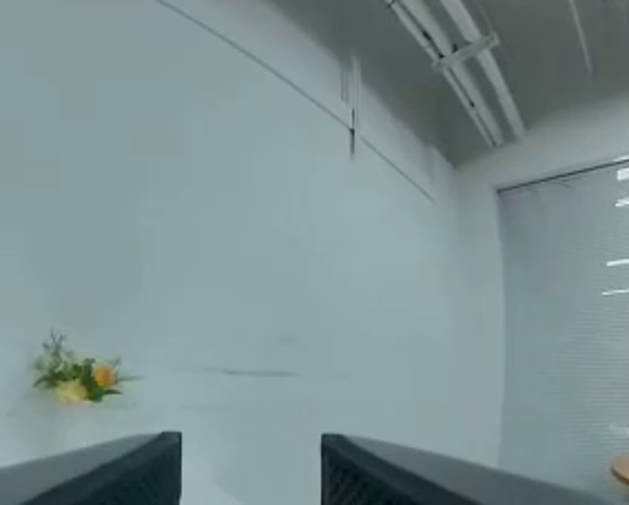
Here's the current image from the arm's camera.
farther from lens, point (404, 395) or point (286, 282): point (404, 395)
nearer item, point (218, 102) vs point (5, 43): point (5, 43)
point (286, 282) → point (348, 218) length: 0.469 meters
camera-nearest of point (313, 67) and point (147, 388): point (147, 388)
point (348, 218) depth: 1.411 meters
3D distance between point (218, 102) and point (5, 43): 0.635 meters
